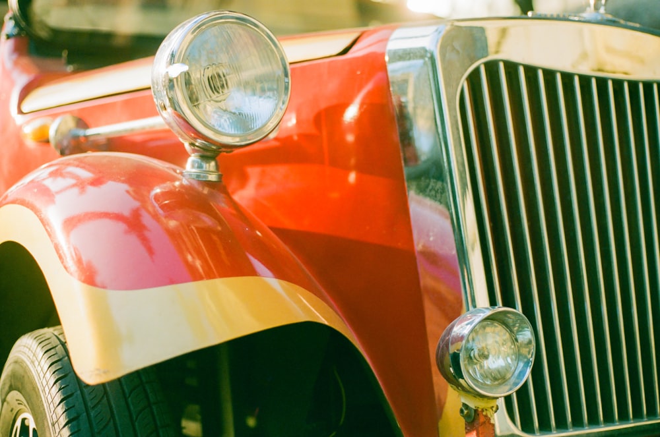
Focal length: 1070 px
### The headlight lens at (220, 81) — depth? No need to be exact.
5 feet.

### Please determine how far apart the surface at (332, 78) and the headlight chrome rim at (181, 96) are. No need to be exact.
1 foot.

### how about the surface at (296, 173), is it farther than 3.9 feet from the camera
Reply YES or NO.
YES.

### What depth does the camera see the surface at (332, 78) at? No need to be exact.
5 feet.

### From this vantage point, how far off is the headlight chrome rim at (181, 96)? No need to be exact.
5 feet.

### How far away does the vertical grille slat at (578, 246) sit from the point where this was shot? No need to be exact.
5 feet.

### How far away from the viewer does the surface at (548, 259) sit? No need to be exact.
5 feet.

